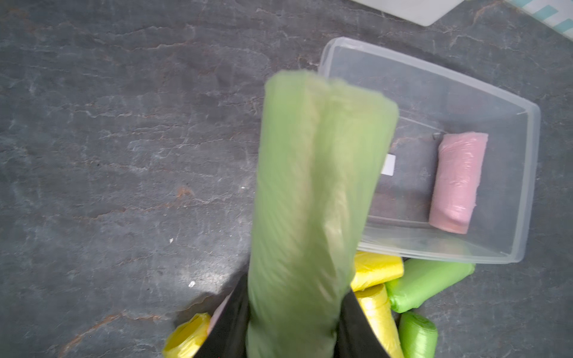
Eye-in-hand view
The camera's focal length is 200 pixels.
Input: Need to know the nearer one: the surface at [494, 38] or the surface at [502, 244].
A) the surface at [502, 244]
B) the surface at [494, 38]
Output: A) the surface at [502, 244]
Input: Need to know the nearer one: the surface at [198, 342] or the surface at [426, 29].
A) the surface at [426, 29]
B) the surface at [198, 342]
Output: B) the surface at [198, 342]
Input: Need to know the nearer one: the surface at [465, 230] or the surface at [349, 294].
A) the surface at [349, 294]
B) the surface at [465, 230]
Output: A) the surface at [349, 294]
